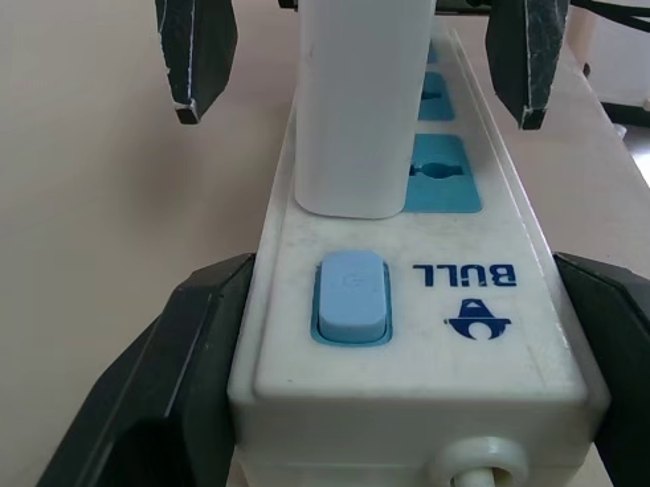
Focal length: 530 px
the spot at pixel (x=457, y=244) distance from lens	9.9cm
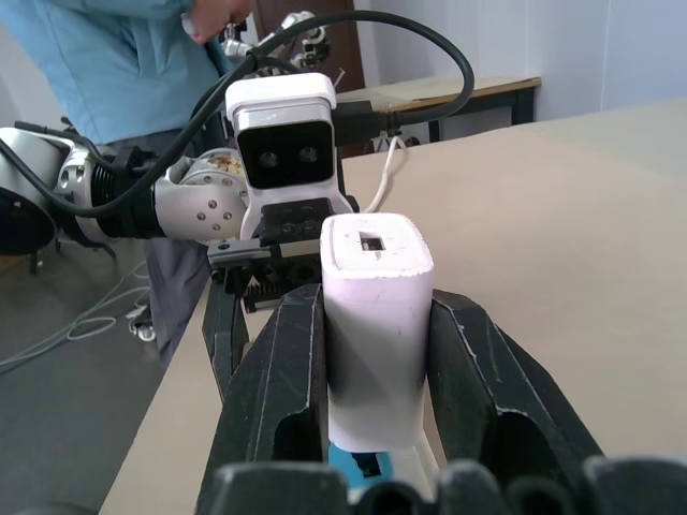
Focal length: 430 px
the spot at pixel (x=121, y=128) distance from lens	81.1cm
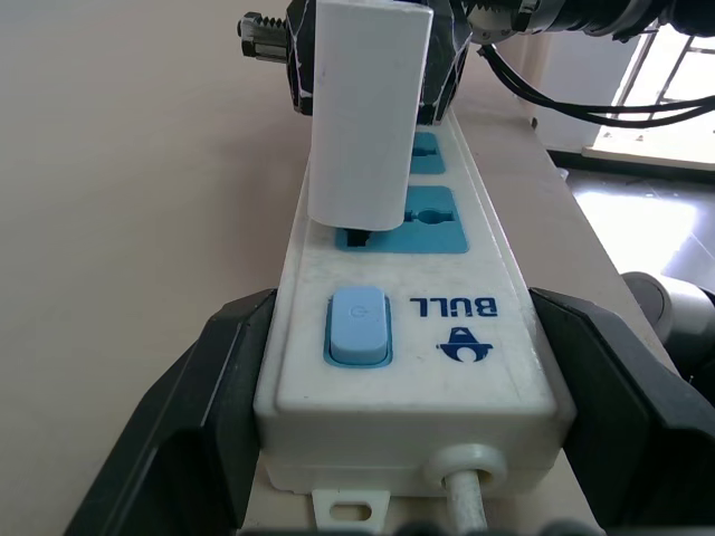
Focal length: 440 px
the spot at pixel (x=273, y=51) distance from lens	15.9cm
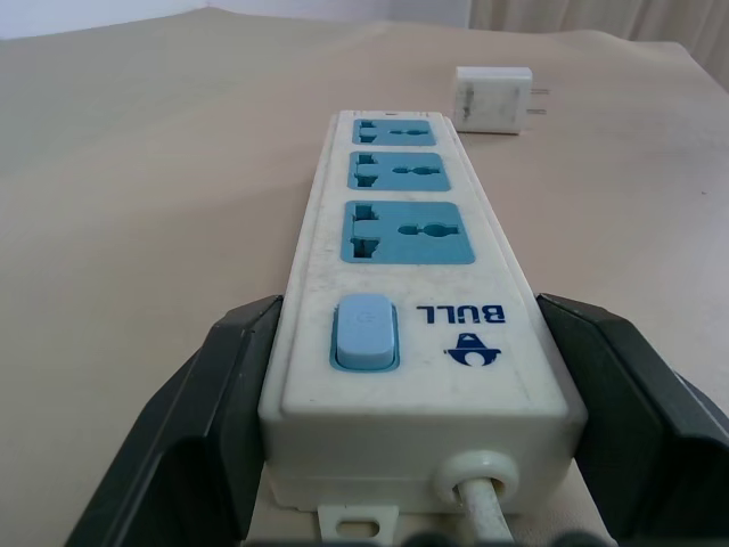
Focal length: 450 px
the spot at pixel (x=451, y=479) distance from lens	7.9cm
